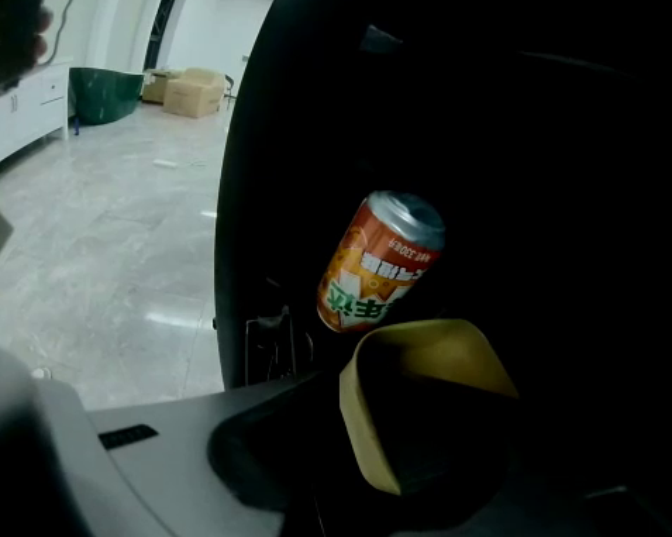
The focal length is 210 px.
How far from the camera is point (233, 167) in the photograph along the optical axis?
13.1cm

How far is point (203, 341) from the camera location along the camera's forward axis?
2.460 feet

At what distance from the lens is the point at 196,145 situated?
1.826m

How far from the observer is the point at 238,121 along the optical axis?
11.2 centimetres

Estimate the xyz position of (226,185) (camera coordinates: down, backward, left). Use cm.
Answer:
(-5.8, -13.9, 7.8)

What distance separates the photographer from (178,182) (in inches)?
52.40

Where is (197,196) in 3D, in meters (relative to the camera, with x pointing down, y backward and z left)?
(-0.481, -1.316, 0.952)

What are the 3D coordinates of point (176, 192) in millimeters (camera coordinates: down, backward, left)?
(-503, -1256, 1089)

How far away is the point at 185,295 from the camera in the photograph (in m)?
0.843

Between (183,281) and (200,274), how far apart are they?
85mm

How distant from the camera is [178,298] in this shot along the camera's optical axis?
2.690 feet

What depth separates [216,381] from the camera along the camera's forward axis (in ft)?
2.213

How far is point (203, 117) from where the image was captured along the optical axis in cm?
252.2
